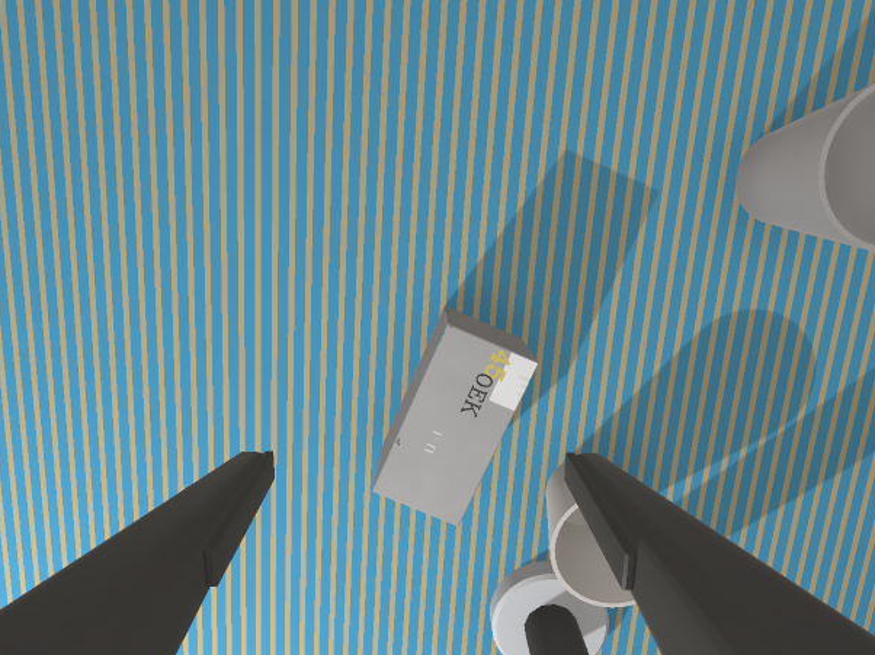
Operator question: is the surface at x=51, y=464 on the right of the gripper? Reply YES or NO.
NO

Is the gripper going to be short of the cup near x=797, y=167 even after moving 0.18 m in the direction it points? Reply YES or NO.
YES

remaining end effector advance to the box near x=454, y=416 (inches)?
approximately 9.2 in

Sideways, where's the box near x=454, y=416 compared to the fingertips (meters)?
right by 0.022 m

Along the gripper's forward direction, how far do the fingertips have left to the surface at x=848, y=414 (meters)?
approximately 0.303 m

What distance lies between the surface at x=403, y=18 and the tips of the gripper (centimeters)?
approximately 35.6 cm

